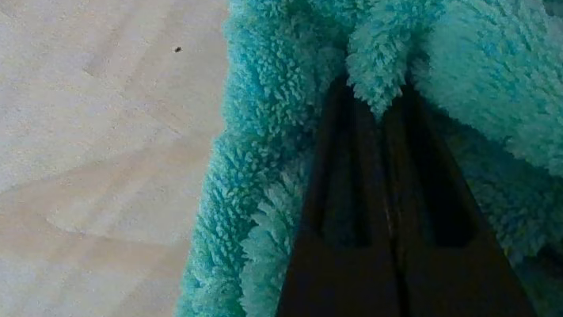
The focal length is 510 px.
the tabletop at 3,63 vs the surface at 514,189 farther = The tabletop at 3,63
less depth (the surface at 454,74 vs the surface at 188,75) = The surface at 454,74
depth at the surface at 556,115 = 9.5 centimetres
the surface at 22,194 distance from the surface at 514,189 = 11.6 centimetres
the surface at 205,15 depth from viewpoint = 12.5 centimetres
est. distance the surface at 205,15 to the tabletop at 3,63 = 5.3 centimetres
